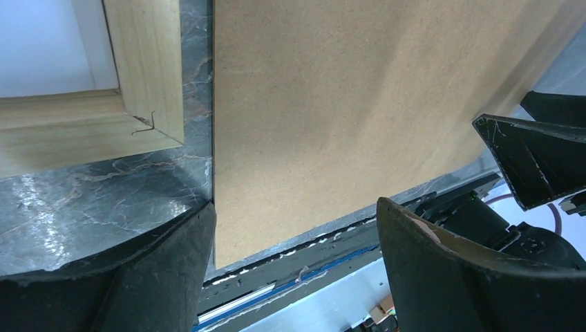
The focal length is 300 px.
Prompt: camera to pixel x=92, y=57 distance pls
A rough figure will do.
Response: 8 centimeters

Prompt: camera to pixel x=431, y=177 distance pls
A rough figure will do.
Response: 30 centimeters

Prompt: camera to pixel x=264, y=192 distance pls
A rough figure will do.
Response: 16 centimeters

Prompt: camera to pixel x=10, y=210 distance pls
A rough figure will do.
Response: 10 centimeters

Prompt: camera to pixel x=356, y=212 distance pls
A rough figure will do.
Response: 26 centimeters

Prompt: camera to pixel x=143, y=139 distance pls
A rough figure will do.
Response: 9 centimeters

Prompt: distance camera pixel x=312, y=257
A rough figure will do.
Response: 27 centimeters

Prompt: How far apart are pixel x=431, y=177 and pixel x=143, y=139 in real space, point to point? A rough figure will do.
Response: 28 centimeters

